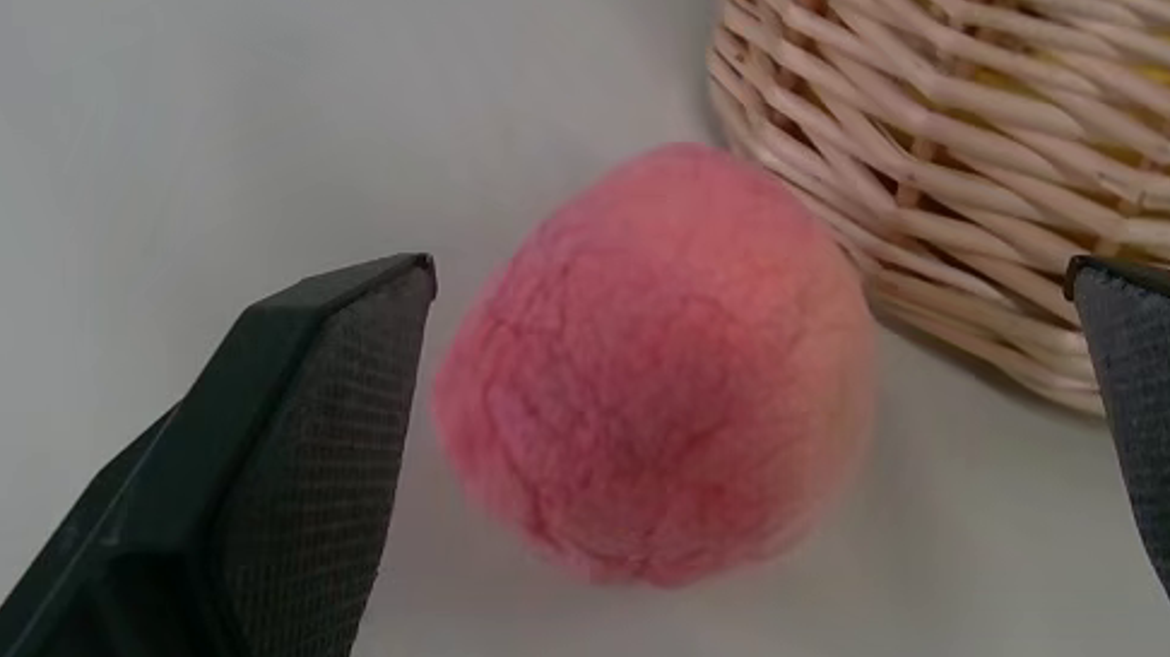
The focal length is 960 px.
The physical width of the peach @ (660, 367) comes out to 5.9 centimetres.
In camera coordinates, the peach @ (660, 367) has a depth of 12.6 centimetres.
